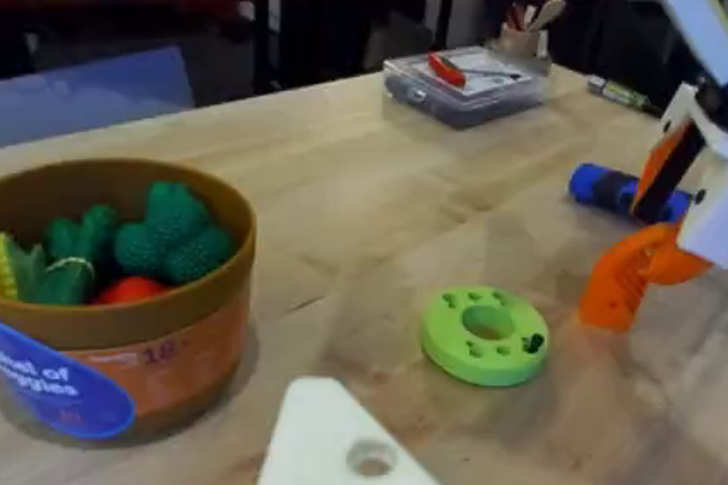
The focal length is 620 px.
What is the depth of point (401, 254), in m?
0.51
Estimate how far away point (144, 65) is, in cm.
151.7
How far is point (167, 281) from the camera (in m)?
0.34
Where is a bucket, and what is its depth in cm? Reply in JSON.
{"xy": [119, 369], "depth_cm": 28.4}
